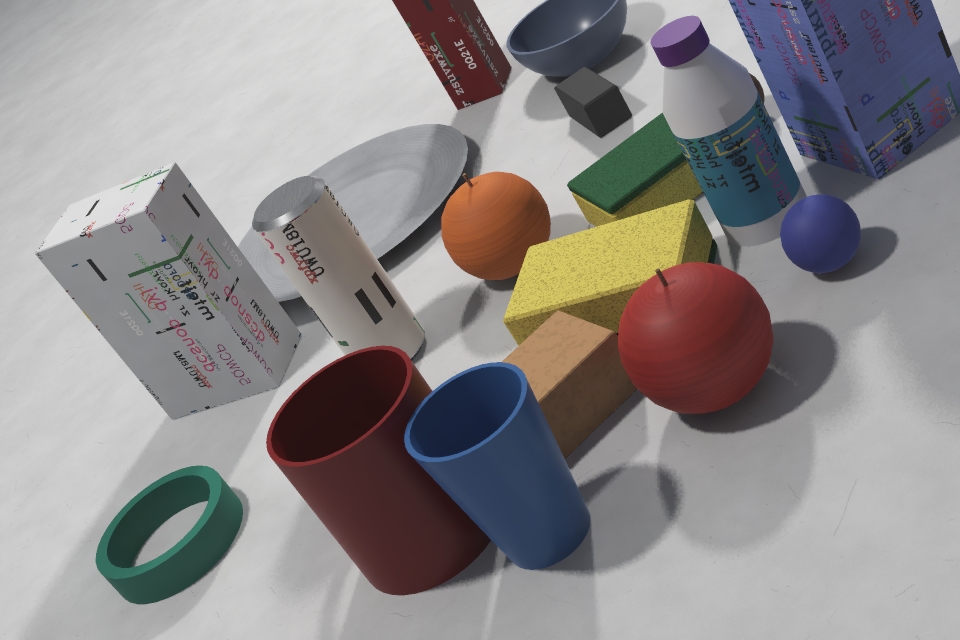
Give me the range from the camera to the point at column 457, row 514. In centimeters, please.
74.4 cm
Which is farther away in this picture, the box at column 171, row 292 or the ball at column 820, row 233?
The box
Report the depth value at the mug at column 372, row 472. In centimeters, please.
71.4 cm
closest to cam between the bowl at column 562, row 26 and the point at column 838, row 61?
The point at column 838, row 61
please estimate depth for the point at column 721, row 274
In centimeters, please.
72.6 cm
